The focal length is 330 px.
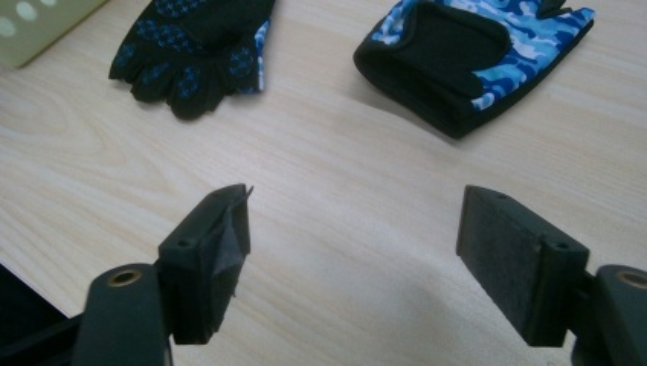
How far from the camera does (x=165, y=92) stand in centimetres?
18.1

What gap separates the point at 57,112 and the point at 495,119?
0.766 feet

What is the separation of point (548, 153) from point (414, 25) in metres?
0.091

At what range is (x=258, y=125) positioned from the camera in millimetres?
169

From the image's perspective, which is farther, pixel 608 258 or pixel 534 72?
pixel 534 72

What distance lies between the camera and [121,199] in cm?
15.4

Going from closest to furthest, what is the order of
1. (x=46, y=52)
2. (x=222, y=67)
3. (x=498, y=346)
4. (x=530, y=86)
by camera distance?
1. (x=498, y=346)
2. (x=530, y=86)
3. (x=222, y=67)
4. (x=46, y=52)

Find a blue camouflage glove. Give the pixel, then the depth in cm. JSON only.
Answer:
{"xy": [466, 61], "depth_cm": 16.2}

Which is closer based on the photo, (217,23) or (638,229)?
(638,229)

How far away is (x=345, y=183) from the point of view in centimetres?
14.9

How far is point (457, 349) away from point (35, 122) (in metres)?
0.234

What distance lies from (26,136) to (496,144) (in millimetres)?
242

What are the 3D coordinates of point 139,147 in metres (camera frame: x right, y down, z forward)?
(-0.093, -0.018, 0.168)

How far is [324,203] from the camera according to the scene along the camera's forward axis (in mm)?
145

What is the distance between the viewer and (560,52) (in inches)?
6.46

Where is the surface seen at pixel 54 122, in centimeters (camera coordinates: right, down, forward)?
(-14.8, -3.3, 18.1)

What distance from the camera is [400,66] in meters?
0.155

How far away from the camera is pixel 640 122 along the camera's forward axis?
15.3cm
